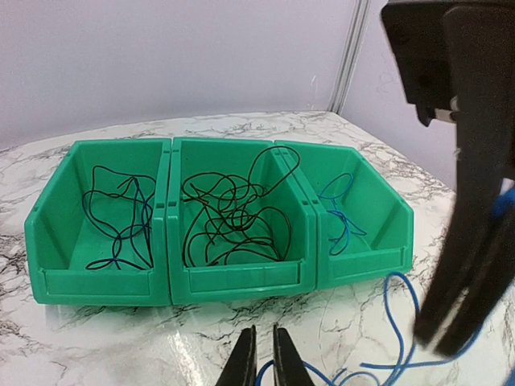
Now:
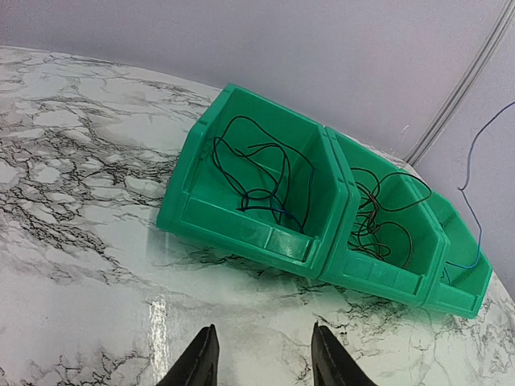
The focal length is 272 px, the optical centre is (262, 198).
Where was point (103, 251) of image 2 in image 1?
[18, 332]
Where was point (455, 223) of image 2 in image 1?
[364, 171]
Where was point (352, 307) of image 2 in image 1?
[237, 312]
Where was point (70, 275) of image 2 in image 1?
[3, 358]
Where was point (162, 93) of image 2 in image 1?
[50, 162]
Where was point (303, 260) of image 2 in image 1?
[149, 293]
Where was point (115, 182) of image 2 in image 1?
[18, 271]
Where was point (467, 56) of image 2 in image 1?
out of view
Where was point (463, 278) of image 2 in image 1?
[385, 230]
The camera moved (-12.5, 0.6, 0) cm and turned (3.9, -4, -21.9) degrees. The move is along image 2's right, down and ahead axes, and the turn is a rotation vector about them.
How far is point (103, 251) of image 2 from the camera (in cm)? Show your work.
Same point in image 1: (18, 332)
Lens distortion: too large to triangulate
Estimated depth ≈ 16.1 cm
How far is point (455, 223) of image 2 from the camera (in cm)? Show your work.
Same point in image 1: (364, 171)
Lens distortion: too large to triangulate
Estimated depth ≈ 31.7 cm
